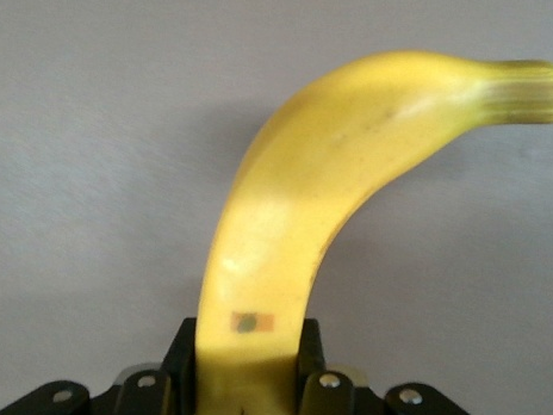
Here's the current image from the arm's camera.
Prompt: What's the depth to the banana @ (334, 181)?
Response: Looks like 12.7 centimetres.

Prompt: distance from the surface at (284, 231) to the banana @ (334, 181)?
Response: Roughly 1.9 centimetres in a straight line.

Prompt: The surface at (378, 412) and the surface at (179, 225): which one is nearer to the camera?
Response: Pretty sure it's the surface at (378, 412).

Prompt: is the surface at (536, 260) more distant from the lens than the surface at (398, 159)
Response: Yes

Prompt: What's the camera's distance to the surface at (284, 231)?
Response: Roughly 12.7 centimetres.

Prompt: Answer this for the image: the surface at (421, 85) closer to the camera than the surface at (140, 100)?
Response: Yes

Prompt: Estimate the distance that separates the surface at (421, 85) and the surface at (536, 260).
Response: About 14.6 centimetres.

